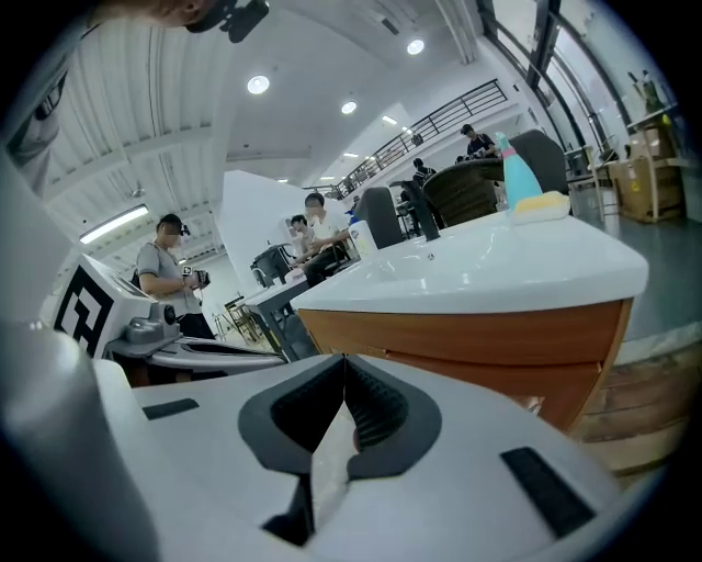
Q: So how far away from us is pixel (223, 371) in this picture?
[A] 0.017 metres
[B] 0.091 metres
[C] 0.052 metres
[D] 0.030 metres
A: B
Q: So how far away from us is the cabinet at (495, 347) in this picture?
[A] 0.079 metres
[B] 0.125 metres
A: B
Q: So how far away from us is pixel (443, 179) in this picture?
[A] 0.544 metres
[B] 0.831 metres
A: A
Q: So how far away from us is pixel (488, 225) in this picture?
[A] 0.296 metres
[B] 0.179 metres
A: A
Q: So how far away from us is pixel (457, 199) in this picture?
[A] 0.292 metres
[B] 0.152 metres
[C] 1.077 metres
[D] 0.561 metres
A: D
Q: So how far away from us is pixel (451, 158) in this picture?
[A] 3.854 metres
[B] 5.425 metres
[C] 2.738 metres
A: A
